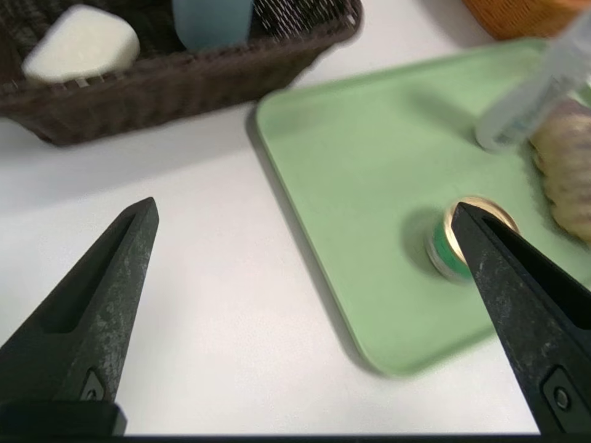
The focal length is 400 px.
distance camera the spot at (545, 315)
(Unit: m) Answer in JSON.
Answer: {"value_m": 0.084}
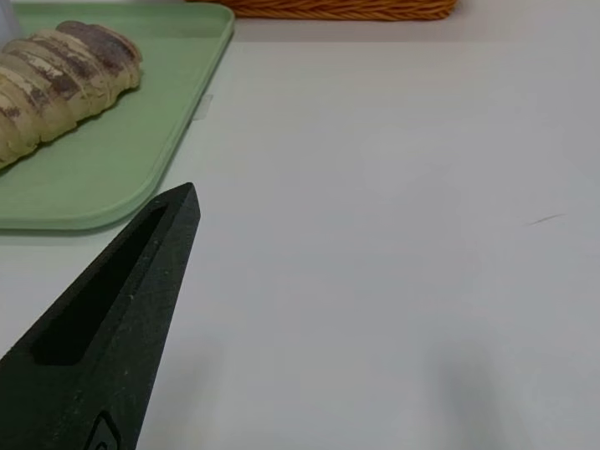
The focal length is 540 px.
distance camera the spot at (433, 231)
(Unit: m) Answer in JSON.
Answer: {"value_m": 0.260}
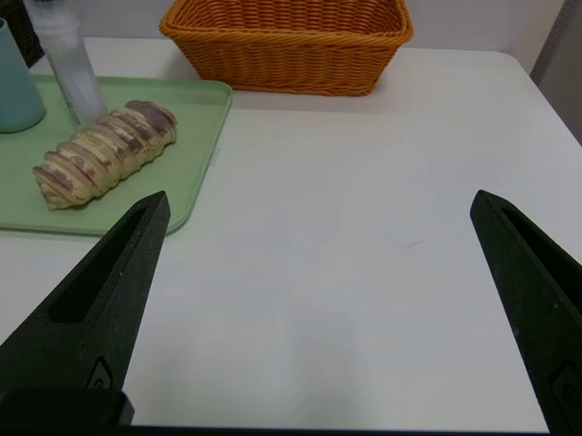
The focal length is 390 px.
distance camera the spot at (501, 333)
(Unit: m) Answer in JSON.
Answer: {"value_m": 0.278}
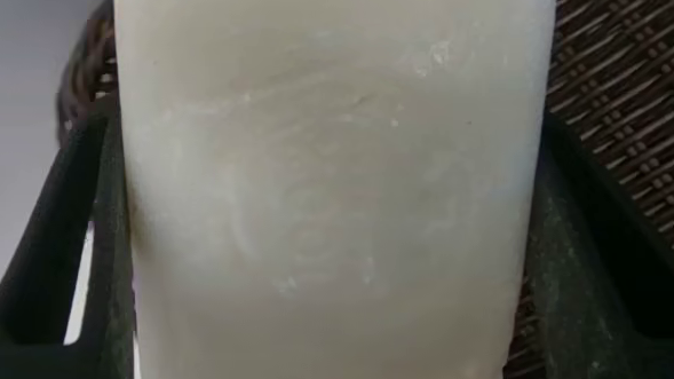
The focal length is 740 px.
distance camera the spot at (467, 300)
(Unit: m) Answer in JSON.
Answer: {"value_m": 0.118}
